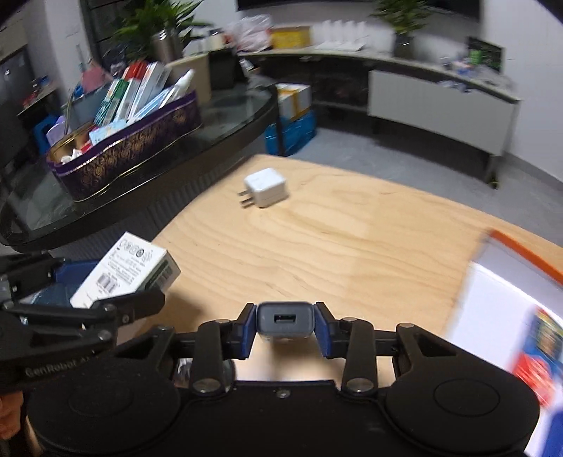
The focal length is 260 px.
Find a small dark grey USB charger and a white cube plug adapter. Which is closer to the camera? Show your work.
Small dark grey USB charger: pixel (285, 320), depth ~ 12.1 cm
White cube plug adapter: pixel (266, 187), depth ~ 29.7 cm
Comparison: 12.1 < 29.7
Closer: small dark grey USB charger
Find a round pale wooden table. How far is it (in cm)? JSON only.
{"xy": [352, 239], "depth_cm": 26.8}
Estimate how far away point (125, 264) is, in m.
0.158
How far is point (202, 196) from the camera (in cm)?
34.4
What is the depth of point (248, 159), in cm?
39.6
